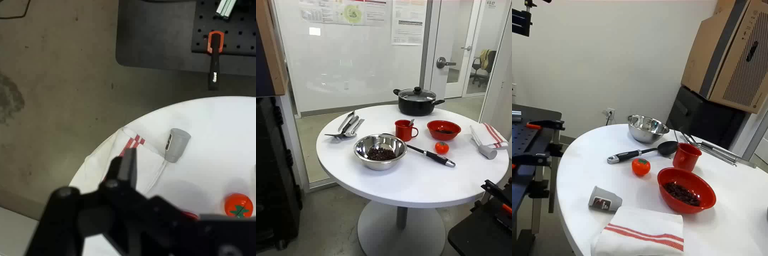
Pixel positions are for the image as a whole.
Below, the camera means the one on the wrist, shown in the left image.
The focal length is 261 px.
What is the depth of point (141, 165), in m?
0.598
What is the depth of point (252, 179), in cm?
58.1
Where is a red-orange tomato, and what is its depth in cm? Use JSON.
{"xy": [238, 205], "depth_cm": 55.9}
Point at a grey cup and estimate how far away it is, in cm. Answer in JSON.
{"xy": [177, 143], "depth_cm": 58.3}
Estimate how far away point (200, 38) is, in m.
0.525
